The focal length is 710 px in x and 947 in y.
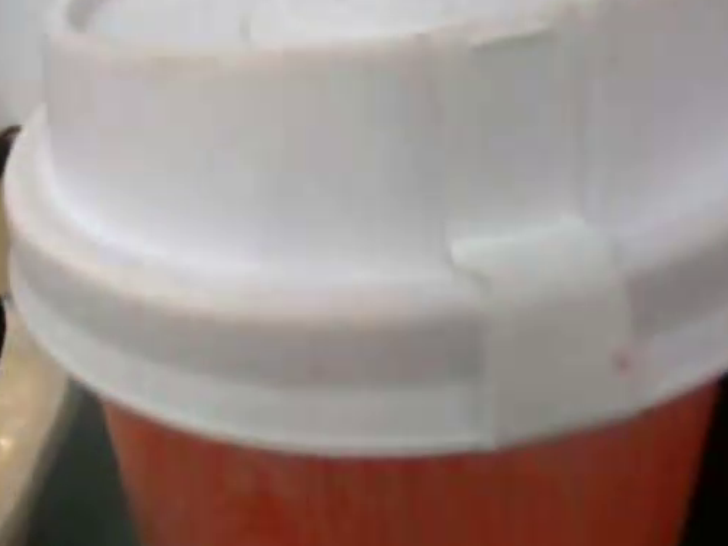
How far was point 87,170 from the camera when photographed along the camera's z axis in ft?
0.209

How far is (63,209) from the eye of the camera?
65 mm

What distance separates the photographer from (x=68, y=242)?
0.197 ft

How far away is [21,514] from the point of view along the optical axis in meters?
0.194

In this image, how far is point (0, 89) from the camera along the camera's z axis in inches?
27.24

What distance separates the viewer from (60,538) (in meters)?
0.280
